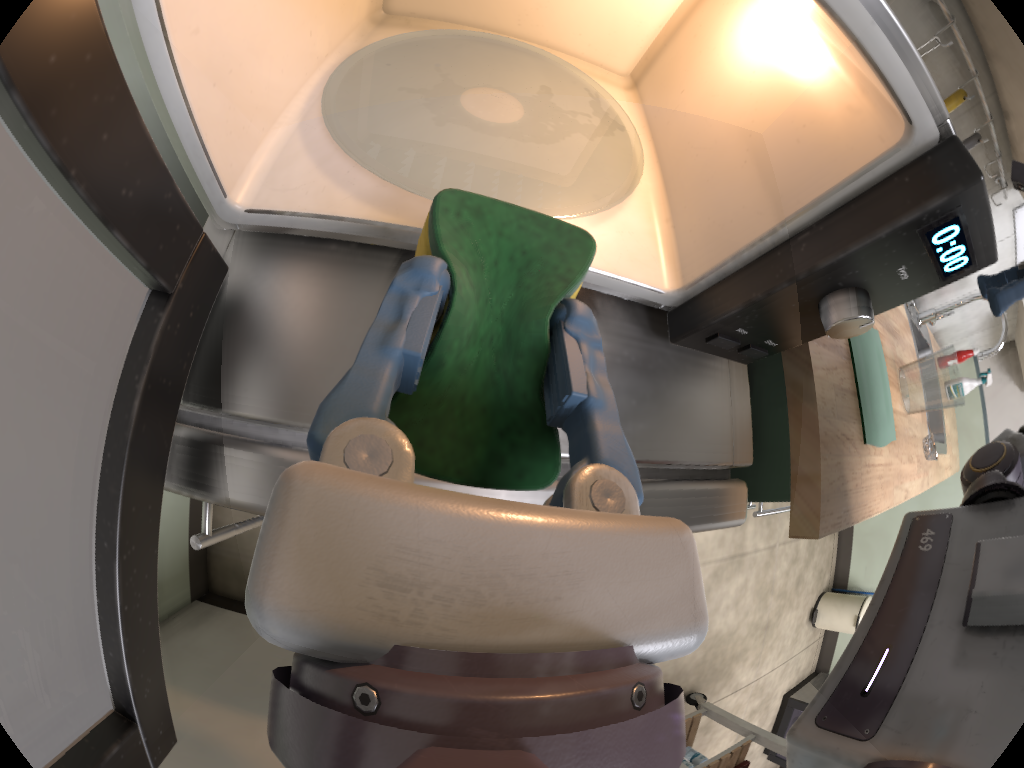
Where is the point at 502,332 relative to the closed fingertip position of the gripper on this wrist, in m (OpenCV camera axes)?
(0.002, 0.010, -0.005)

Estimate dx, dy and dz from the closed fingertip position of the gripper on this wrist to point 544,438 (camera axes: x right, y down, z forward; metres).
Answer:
(0.015, 0.042, -0.010)

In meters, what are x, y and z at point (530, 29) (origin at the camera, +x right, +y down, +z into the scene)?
(0.022, -0.413, 0.290)

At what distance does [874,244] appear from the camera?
120mm

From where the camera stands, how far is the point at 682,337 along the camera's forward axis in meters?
0.279

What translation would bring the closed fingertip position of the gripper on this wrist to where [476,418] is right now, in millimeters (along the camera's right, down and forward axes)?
(-5, 36, -10)

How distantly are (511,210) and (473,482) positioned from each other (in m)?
0.093

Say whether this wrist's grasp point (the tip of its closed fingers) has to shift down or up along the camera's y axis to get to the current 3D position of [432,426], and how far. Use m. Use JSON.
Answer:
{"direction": "down", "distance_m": 0.038}

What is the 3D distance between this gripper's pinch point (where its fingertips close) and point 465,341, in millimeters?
19

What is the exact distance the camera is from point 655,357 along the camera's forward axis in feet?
1.013

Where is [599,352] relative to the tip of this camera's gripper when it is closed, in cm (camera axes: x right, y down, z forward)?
(3.2, 1.6, -0.9)

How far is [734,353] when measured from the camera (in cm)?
29.7

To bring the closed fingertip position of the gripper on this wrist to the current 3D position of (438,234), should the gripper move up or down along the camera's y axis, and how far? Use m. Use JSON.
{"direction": "up", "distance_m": 0.021}

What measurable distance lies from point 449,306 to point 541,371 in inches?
1.32

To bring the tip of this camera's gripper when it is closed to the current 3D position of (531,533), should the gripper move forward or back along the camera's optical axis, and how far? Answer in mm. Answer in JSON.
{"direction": "back", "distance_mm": 71}

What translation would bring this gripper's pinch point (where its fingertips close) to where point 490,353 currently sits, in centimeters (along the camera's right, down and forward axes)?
(-0.1, 1.6, -0.7)

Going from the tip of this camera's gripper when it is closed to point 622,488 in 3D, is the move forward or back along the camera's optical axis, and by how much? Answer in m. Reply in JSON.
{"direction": "back", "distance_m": 0.041}

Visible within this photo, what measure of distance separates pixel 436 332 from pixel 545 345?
0.034 metres

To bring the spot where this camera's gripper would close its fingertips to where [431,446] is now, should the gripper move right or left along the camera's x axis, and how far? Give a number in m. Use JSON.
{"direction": "left", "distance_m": 0.018}

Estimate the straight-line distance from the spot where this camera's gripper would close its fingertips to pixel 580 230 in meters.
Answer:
0.043
